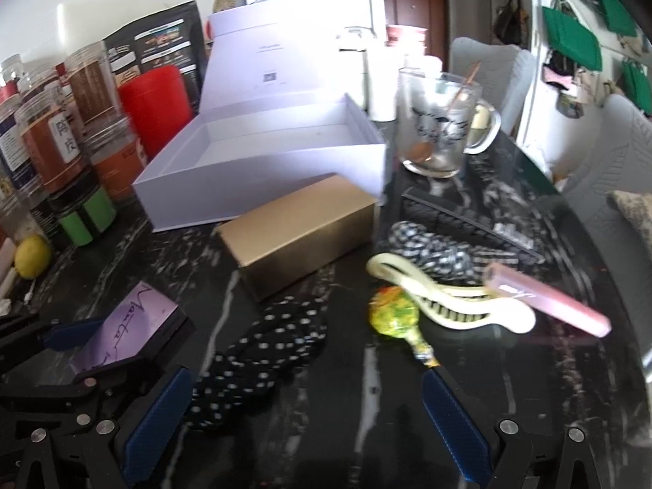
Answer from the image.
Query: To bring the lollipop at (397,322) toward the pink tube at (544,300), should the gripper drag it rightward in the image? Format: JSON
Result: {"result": "yes"}
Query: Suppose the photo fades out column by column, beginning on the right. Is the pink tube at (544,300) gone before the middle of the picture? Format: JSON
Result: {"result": "yes"}
